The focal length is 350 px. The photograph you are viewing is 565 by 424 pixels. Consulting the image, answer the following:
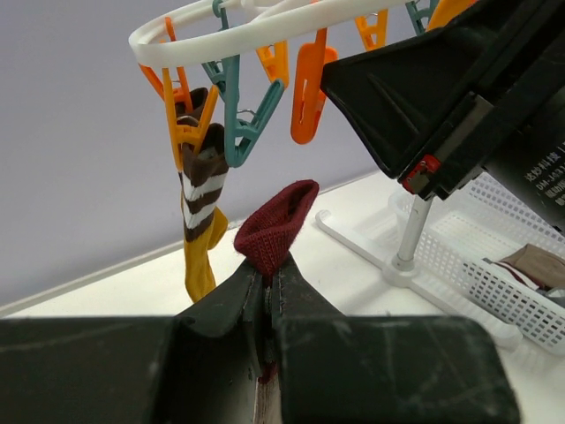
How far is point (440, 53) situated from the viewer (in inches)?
5.48

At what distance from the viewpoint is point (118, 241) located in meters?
0.573

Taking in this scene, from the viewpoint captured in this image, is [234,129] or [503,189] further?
[503,189]

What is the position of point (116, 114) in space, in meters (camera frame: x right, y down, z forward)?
(-0.229, -0.139, 0.465)

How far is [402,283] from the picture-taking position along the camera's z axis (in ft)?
1.829

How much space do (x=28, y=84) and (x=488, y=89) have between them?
470 mm

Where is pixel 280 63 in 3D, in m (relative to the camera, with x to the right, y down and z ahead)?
(-0.003, -0.083, 0.185)

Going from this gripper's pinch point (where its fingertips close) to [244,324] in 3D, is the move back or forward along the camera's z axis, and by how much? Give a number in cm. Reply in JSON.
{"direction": "back", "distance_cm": 7.5}

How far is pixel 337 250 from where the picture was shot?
2.054 feet

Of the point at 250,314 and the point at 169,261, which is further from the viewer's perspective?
the point at 169,261

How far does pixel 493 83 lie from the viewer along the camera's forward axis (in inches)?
4.72

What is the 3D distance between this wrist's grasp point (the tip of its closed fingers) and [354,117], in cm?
8.3

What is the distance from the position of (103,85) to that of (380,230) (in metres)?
0.519

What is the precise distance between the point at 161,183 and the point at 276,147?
219mm

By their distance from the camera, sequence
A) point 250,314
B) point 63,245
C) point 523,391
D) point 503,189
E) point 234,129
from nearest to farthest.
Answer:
point 250,314 < point 234,129 < point 523,391 < point 63,245 < point 503,189

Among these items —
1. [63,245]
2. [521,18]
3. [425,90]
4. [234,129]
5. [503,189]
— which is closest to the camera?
[521,18]

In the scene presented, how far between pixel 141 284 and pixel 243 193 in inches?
9.58

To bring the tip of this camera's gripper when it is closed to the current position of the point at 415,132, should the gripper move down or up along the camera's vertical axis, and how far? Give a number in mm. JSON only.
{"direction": "up", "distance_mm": 53}

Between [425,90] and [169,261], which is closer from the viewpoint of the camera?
[425,90]

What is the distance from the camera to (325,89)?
185 millimetres

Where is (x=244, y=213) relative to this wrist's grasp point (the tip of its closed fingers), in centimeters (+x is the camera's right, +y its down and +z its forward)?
(-7.5, -2.4, 54.6)

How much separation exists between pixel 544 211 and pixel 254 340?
0.394ft

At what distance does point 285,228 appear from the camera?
12.6 cm

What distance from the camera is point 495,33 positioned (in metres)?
0.120

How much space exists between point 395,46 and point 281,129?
19.47 inches

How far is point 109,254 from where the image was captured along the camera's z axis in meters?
0.575

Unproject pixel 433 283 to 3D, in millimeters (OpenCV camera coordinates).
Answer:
(235, 105, 545)
